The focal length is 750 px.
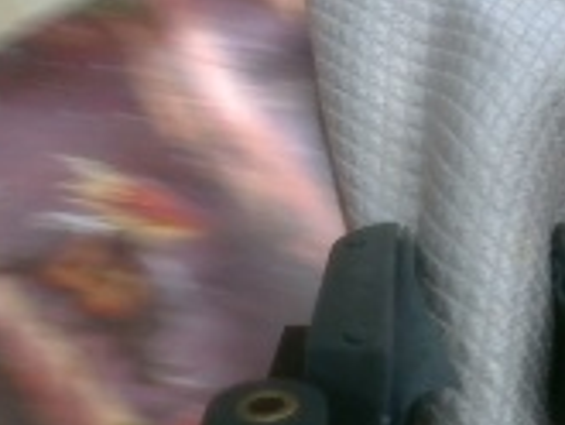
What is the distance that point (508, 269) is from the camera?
0.085m

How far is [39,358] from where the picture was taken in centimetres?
11.5

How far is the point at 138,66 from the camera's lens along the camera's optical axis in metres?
0.138

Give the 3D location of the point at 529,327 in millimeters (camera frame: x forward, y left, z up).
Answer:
(83, -29, -13)

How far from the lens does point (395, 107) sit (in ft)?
0.326

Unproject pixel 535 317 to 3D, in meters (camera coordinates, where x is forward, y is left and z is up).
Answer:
(0.084, -0.030, -0.012)

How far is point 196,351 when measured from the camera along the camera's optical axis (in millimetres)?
113

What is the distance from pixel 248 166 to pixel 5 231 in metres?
0.039

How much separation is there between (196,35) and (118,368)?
61 millimetres

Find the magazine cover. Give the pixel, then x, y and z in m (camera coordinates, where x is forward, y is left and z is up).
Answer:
[22, 272], at (0.122, 0.039, -0.009)

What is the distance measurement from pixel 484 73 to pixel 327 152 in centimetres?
4.0

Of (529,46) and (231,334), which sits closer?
(529,46)

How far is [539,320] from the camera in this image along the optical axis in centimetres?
8.4

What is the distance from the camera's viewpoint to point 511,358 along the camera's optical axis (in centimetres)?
8.1

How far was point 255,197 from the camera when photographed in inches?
4.88

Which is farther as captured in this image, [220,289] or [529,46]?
[220,289]

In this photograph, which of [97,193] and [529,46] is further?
[97,193]

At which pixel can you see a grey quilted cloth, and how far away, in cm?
[505, 135], 8.9 cm

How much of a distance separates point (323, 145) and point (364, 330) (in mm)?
60
